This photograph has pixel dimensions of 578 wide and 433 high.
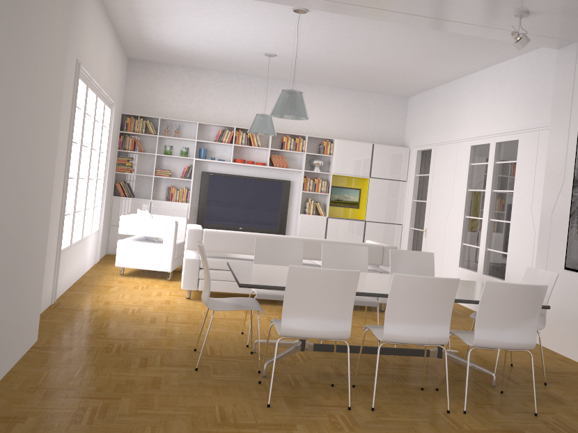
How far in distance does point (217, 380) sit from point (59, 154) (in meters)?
2.90

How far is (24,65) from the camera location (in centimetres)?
376

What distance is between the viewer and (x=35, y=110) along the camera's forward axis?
4154 millimetres

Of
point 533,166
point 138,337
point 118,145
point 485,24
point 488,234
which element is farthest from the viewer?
point 118,145

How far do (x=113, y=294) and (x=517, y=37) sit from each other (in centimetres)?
519

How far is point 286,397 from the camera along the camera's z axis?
13.9ft

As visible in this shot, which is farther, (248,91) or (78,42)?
(248,91)

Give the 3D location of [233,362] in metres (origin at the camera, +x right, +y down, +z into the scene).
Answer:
(-0.44, 1.16, 4.97)

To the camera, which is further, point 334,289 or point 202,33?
point 202,33

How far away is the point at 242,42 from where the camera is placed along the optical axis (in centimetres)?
896

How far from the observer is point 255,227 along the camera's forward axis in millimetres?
11520

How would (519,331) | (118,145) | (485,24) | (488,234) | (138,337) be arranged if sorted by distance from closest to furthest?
1. (519,331)
2. (138,337)
3. (485,24)
4. (488,234)
5. (118,145)

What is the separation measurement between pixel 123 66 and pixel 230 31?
2.90 meters

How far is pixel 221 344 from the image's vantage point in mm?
5468

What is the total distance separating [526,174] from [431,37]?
6.84ft

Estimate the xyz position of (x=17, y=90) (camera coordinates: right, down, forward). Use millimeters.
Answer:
(-1613, -749, 3696)

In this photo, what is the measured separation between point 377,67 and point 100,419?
24.3ft

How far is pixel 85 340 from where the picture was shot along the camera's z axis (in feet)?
17.1

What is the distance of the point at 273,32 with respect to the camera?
8173 mm

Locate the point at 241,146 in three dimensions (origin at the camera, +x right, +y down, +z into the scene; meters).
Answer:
(-0.87, -1.28, 11.29)

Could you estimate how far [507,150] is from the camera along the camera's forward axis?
323 inches

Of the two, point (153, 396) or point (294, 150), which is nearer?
point (153, 396)

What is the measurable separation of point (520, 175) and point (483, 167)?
1.11 meters
